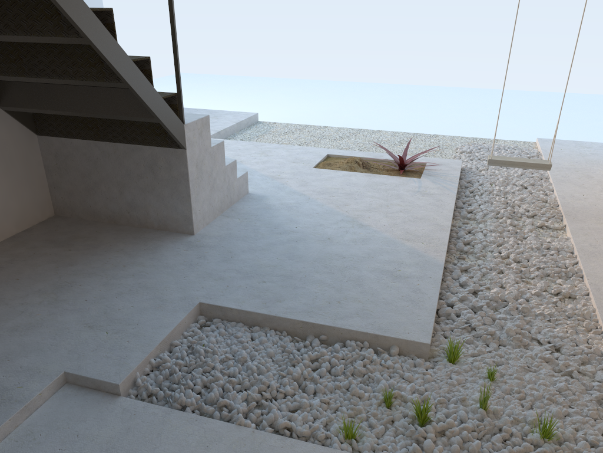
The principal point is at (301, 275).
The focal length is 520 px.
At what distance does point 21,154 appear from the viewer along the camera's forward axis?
3.45 m

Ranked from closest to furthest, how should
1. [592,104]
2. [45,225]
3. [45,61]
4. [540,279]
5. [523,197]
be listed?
1. [45,61]
2. [540,279]
3. [45,225]
4. [523,197]
5. [592,104]

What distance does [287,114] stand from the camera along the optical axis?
11285 millimetres

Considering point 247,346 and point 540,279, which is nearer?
point 247,346

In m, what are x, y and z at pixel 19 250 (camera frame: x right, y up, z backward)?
(-1.78, 0.16, -3.28)

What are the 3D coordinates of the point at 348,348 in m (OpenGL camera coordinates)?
(0.22, -0.35, -2.49)

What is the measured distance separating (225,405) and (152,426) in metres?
0.30

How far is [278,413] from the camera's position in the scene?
2.10 meters

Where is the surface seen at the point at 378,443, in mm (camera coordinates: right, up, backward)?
(297, -646, -2009)

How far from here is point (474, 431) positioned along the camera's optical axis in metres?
2.03

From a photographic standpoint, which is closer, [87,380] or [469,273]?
[87,380]

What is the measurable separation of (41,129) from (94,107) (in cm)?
74

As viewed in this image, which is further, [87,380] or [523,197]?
[523,197]

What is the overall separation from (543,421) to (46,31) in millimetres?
2721

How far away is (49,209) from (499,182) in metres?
3.85

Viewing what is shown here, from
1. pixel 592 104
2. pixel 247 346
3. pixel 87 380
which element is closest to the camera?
pixel 87 380

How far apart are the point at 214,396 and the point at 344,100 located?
11.9 metres

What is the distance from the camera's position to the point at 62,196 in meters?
3.72

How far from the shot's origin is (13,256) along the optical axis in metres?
3.20

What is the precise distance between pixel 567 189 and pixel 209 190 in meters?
3.20

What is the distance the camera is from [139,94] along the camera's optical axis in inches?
107

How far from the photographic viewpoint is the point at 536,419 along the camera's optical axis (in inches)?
80.9

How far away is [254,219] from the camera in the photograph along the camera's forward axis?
149 inches
